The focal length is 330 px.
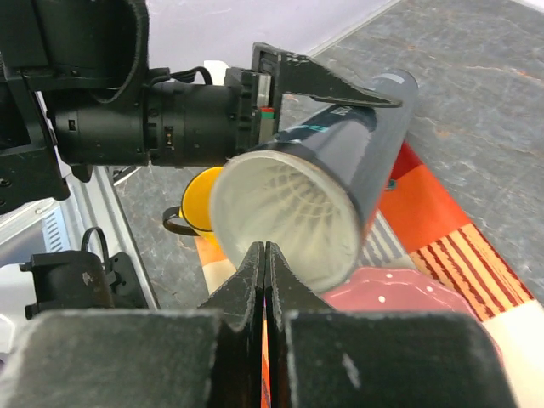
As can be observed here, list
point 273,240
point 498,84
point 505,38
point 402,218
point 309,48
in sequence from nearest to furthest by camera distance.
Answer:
point 273,240 → point 402,218 → point 498,84 → point 505,38 → point 309,48

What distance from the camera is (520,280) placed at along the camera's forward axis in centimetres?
33.1

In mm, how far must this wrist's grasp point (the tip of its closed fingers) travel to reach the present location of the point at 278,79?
97

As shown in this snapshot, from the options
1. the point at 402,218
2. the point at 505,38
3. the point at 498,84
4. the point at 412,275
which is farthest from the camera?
the point at 505,38

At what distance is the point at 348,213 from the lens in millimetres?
120

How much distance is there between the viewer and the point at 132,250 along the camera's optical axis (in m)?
0.474

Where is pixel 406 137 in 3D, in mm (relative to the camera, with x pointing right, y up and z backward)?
(188, 93, -456)

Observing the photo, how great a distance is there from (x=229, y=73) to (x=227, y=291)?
0.173m

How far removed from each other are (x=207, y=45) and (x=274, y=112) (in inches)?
16.48

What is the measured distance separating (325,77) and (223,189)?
98mm

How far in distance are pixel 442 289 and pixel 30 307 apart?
37.9cm

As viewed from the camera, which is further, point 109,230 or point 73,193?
point 73,193

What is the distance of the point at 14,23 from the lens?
0.147 meters

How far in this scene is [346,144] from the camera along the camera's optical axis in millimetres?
149

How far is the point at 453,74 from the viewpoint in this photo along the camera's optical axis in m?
0.488

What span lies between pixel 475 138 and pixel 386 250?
199 millimetres

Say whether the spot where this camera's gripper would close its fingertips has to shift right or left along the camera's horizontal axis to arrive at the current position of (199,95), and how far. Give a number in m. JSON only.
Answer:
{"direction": "left", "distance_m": 0.043}

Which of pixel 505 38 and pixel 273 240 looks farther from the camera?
pixel 505 38

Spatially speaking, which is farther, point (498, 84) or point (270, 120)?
point (498, 84)

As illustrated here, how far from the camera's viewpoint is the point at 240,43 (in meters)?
0.567

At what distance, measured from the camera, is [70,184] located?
571 mm

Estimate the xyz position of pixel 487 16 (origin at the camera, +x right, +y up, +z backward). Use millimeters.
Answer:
(348, 302, -527)

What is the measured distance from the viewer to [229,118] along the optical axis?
0.210 m

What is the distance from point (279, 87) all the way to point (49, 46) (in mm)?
115

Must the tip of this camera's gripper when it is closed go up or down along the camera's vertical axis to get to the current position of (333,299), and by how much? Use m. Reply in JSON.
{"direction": "down", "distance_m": 0.083}

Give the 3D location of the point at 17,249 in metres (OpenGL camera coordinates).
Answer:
(-0.407, -0.072, -0.529)

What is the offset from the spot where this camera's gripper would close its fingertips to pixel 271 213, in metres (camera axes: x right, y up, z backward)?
(0.002, 0.017, -0.005)
